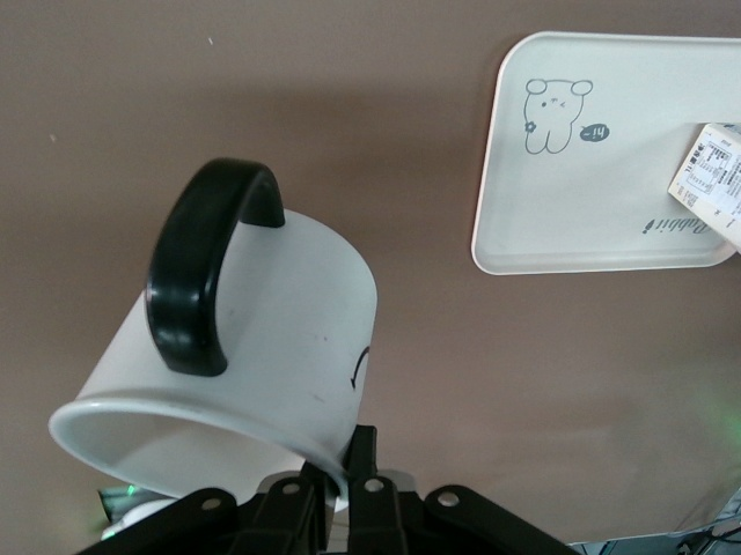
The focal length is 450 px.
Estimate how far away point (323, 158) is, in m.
0.381
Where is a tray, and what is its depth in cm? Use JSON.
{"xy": [598, 115], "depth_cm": 39.0}
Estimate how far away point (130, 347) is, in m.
0.129
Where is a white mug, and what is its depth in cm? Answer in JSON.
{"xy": [225, 384], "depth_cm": 12.1}
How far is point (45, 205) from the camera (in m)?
0.370
